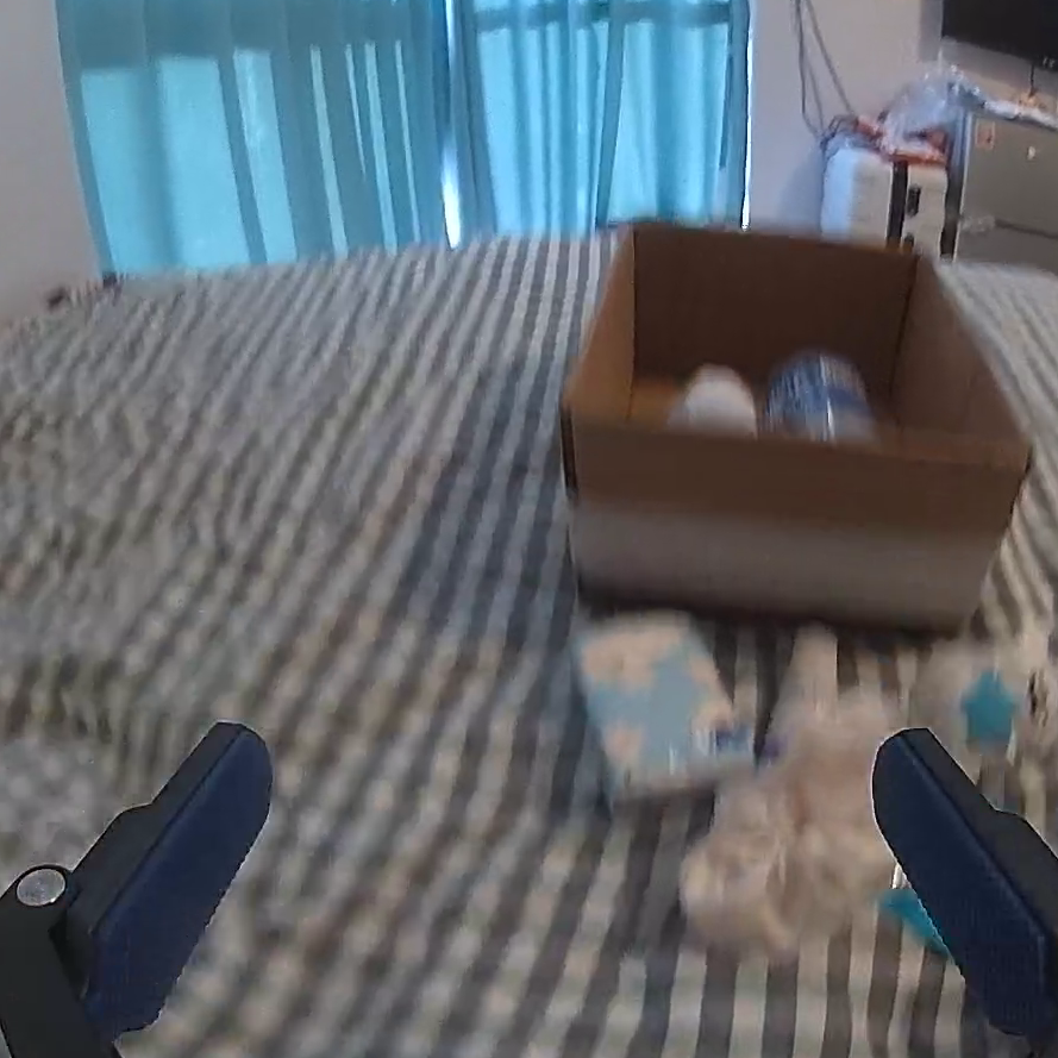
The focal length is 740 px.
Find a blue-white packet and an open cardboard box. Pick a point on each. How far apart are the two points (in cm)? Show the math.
Blue-white packet: pixel (659, 703), depth ≈ 25.6 cm
Open cardboard box: pixel (790, 495), depth ≈ 26.7 cm
Difference in the image plane ≈ 9.1 cm
Depth difference = 26.7 − 25.6 = 1.1 cm
Straight-line distance = √(difference in the image plane² + depth difference²) = √(9.1² + 1.1²) = 9.2 cm
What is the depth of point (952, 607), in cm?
28.5
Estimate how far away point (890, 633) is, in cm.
30.4
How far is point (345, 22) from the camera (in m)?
1.26
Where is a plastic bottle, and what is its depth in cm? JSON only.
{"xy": [820, 394], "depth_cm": 35.1}
